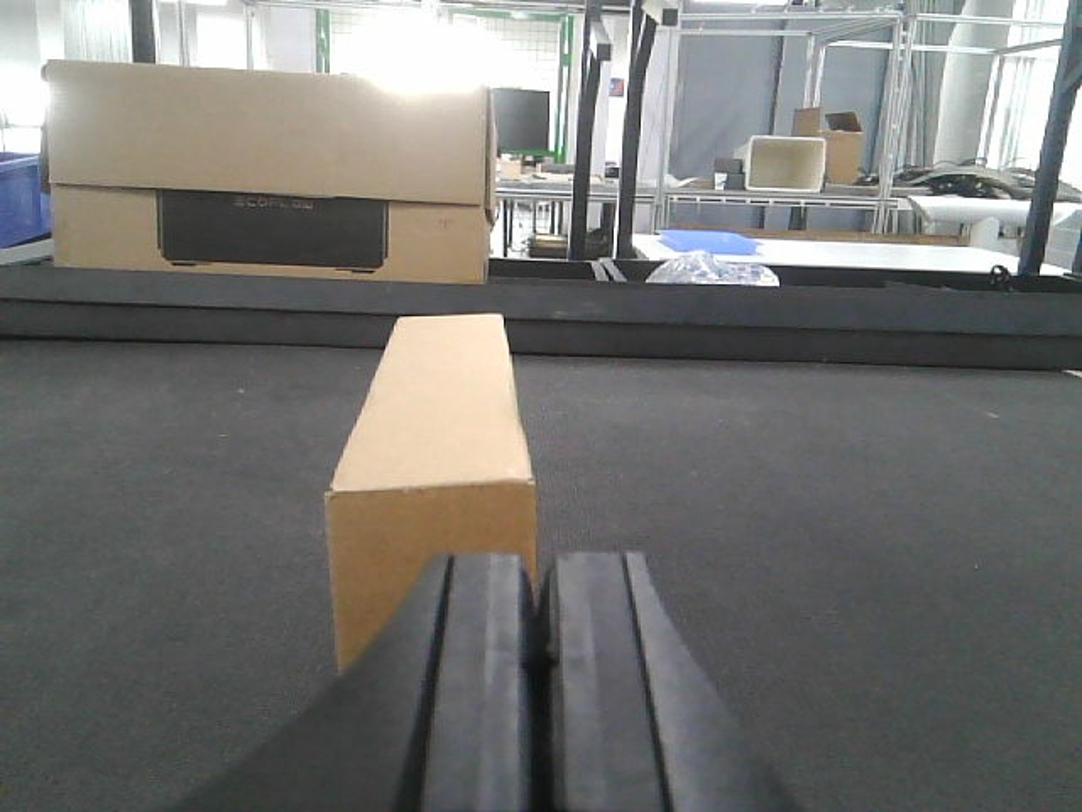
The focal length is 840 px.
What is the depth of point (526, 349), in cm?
95.2
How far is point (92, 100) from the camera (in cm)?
88.8
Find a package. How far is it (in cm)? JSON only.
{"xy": [437, 440], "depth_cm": 23.9}
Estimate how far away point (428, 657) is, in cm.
8.9
